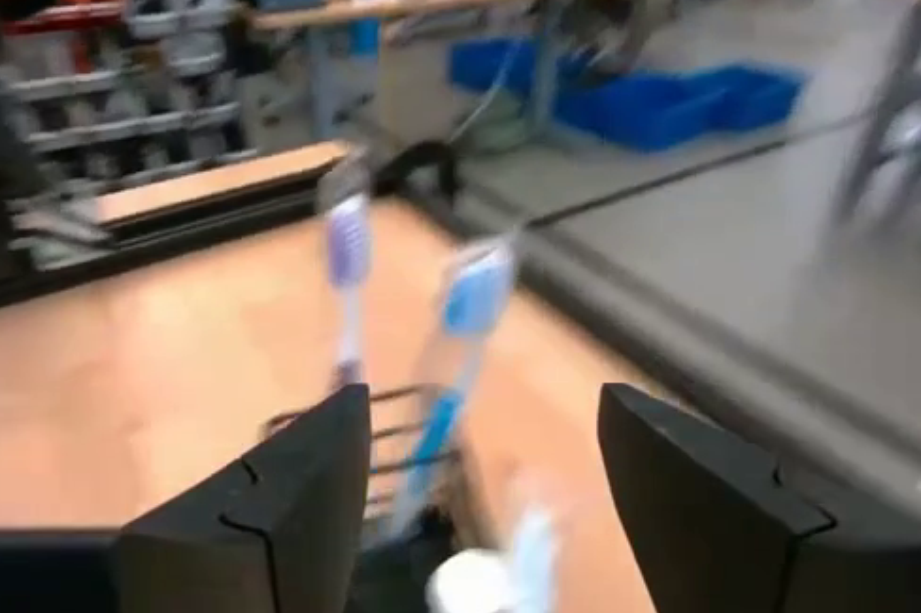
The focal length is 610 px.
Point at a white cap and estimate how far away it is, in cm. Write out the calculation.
Pixel: (470, 581)
Endpoints: (427, 594), (510, 594)
Size in pixels = 510 - 427 = 83 px
True size ≈ 2.6 cm
Distance = focal length × true size / size in pixels = 610 × 2.6 / 83 = 19.1 cm
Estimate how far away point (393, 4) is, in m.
2.067
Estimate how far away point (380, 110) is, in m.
3.388
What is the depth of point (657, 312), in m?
1.881
